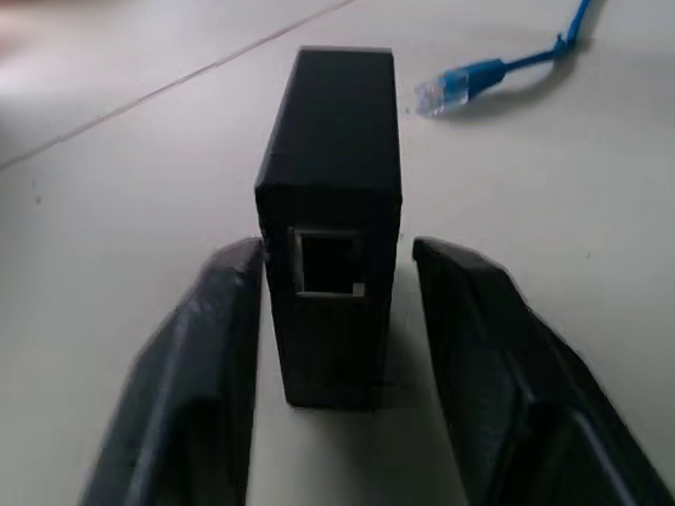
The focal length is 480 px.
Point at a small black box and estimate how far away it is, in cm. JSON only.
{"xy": [331, 214], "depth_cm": 7.9}
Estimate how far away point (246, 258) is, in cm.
8.9
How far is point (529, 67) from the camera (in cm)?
19.8
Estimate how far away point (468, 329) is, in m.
0.074
